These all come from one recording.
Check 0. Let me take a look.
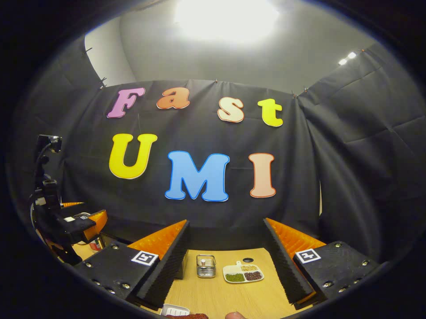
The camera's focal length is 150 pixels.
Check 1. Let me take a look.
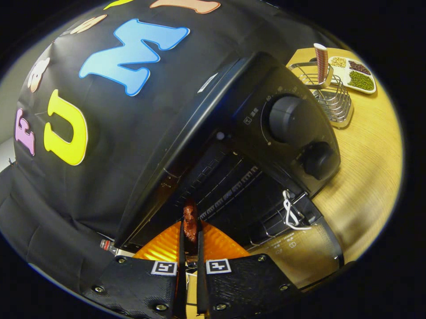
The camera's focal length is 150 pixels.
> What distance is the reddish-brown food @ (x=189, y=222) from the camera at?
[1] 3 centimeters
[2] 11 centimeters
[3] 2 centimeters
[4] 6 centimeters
[2]
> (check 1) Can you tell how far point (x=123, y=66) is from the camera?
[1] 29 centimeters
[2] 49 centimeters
[1]
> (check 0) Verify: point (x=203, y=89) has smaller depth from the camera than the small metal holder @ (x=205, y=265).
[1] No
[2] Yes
[1]
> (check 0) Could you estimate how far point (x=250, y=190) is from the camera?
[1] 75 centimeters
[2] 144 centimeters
[1]
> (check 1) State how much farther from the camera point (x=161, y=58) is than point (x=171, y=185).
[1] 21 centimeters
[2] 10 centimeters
[1]
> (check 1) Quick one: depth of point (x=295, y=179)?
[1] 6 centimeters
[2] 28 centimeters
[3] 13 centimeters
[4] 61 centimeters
[3]
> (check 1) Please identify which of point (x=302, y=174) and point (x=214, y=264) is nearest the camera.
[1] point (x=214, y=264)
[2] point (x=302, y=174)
[1]
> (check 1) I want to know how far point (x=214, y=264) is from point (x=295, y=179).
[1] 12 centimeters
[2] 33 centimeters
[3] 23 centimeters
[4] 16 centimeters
[1]
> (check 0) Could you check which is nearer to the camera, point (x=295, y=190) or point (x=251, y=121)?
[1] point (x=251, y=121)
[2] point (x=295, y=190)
[2]
